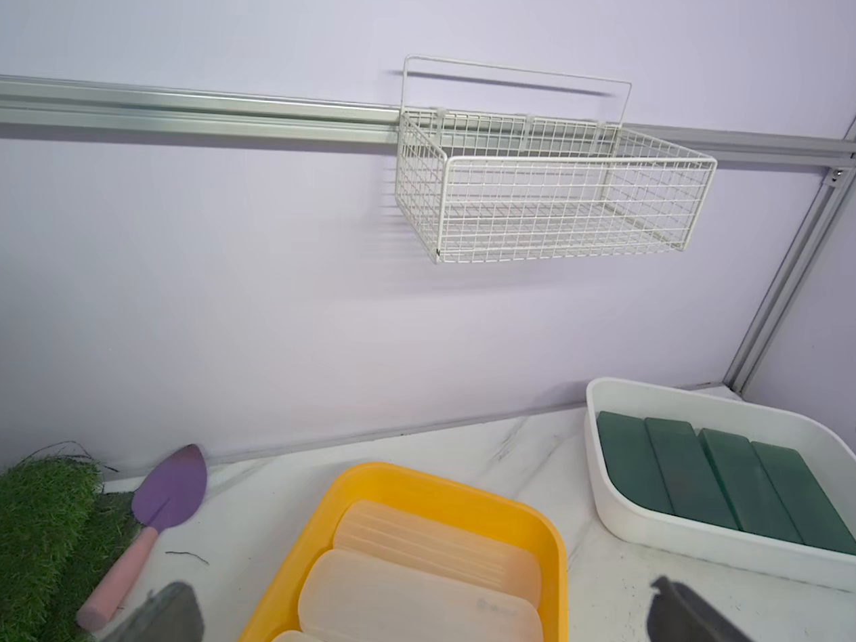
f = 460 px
Prompt: On which side, left or right, of the fingers is the yellow tray @ (418, 493)?
Response: Left

Prompt: Report the distance the yellow tray @ (418, 493) lies ahead of the fingertips along the gripper's heading.
Response: 13.1 in

